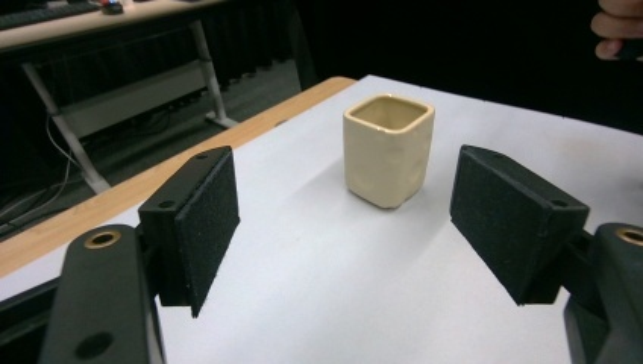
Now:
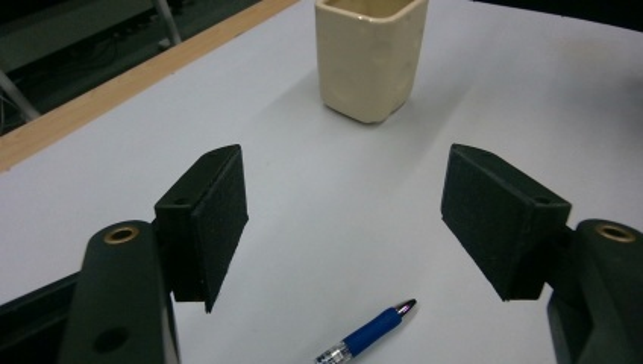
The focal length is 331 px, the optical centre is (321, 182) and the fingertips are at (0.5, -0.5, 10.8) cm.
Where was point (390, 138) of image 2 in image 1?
[404, 222]
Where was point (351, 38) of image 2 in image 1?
[371, 143]
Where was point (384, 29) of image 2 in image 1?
[397, 138]
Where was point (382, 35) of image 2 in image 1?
[396, 143]
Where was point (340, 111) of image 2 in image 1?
[361, 196]
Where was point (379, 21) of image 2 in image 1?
[393, 132]
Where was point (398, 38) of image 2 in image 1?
[409, 144]
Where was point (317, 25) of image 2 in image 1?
[344, 129]
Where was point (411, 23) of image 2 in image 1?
[420, 132]
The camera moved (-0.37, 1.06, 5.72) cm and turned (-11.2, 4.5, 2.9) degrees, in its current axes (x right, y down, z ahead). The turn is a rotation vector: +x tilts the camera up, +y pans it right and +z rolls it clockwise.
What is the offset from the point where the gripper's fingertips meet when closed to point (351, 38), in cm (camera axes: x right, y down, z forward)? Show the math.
In image 1: (371, 143)
Lens distortion: small
With the camera's turn undone = (371, 143) rotated by (11.2, -4.5, -2.9) degrees = (342, 74)
Parallax in y = 74 - 38 = 36 px
Pixels from centre = 74 - 182 = -108 px
Depth = (focal length * move down - pixels from centre * move ahead) / parallax = (331 * 1.06 - (-108) * 5.72) / 36 = (350.86 - (-617.76)) / 36 = 968.62 / 36 = 26.9 cm
Right of the camera = (x - centre x) * depth / focal length = (351 - 321) * 26.9 / 331 = 2.4 cm
Down from the camera = (y - centre y) * depth / focal length = (38 - 182) * 26.9 / 331 = -11.7 cm
From the fingertips = (right, down, depth) - fingertips = (2.4, -11.7, 26.9) - (0.5, -0.5, 10.8) = (1.9, -11.2, 16.1) cm
If I closed now, would that point be between the fingertips? no
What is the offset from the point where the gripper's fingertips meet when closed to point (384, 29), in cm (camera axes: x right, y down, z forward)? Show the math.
In image 1: (397, 138)
Lens distortion: small
With the camera's turn undone = (397, 138) rotated by (11.2, -4.5, -2.9) degrees = (369, 67)
Parallax in y = 67 - 29 = 38 px
Pixels from centre = 67 - 182 = -115 px
Depth = (focal length * move down - pixels from centre * move ahead) / parallax = (331 * 1.06 - (-115) * 5.72) / 38 = (350.86 - (-657.8)) / 38 = 1008.66 / 38 = 26.5 cm
Right of the camera = (x - centre x) * depth / focal length = (384 - 321) * 26.5 / 331 = 5.0 cm
Down from the camera = (y - centre y) * depth / focal length = (29 - 182) * 26.5 / 331 = -12.2 cm
From the fingertips = (right, down, depth) - fingertips = (5.0, -12.2, 26.5) - (0.5, -0.5, 10.8) = (4.5, -11.7, 15.7) cm
If I closed now, would that point be between the fingertips? no
